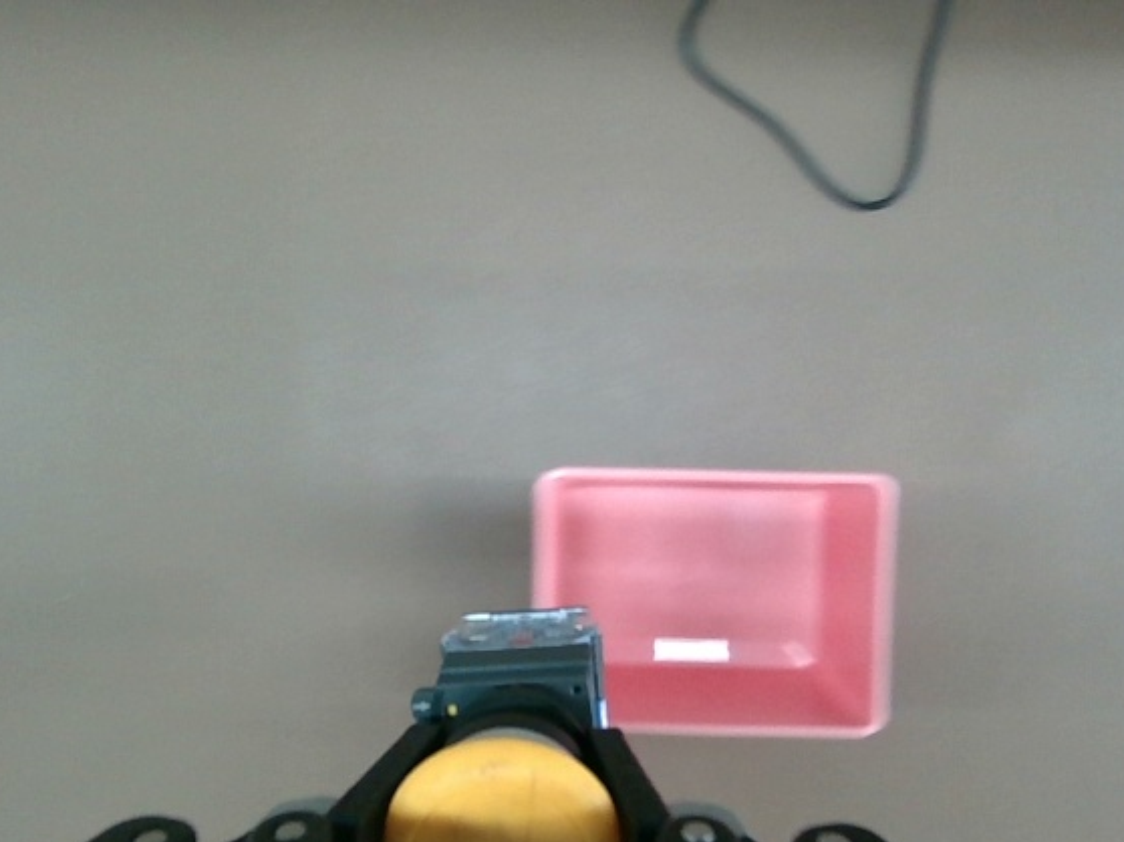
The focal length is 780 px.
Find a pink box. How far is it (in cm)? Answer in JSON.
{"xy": [738, 589], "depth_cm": 38.9}
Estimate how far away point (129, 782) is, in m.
0.404
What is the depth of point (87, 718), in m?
0.403
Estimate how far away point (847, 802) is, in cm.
39.6
